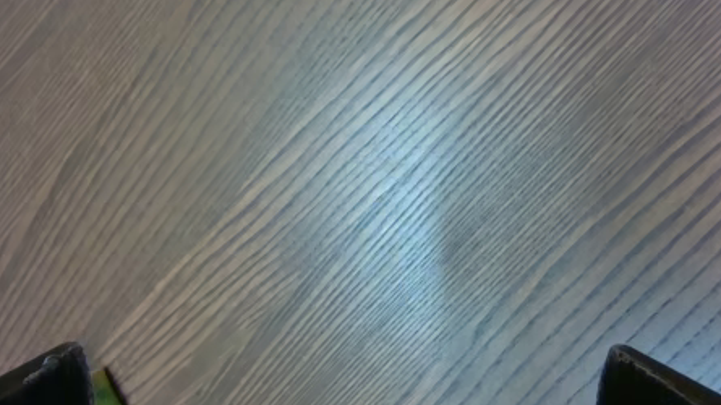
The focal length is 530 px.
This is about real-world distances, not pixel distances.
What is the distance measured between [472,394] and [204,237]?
19.8 cm

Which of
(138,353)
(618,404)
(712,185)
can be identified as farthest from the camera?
(138,353)

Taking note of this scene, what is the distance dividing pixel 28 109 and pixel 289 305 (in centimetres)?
25.7

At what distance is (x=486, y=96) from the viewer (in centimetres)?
30.9

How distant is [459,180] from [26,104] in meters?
0.33

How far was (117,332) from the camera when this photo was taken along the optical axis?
37.6cm

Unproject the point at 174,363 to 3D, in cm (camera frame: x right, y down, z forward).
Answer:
(-13.0, 11.2, 36.5)

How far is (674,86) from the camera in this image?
0.28 meters

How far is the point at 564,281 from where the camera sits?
0.990 feet

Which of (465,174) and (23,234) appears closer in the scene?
(465,174)

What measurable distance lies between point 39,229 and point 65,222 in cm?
2.5

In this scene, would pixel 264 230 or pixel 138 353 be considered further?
pixel 138 353

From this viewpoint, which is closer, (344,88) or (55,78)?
(344,88)

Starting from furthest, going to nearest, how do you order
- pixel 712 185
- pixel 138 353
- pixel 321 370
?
pixel 138 353 > pixel 321 370 > pixel 712 185

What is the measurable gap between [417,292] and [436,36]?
15.5 cm

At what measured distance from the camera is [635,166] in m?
0.29

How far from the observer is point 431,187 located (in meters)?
0.32

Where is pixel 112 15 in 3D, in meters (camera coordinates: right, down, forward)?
(-0.182, -0.137, 0.372)

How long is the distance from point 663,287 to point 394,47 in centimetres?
20.3

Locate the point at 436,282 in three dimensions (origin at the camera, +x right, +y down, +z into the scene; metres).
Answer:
(0.045, 0.048, 0.319)

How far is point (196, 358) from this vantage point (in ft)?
1.18

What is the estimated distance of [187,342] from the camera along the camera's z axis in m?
0.36

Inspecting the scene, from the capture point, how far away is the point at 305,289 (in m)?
0.34
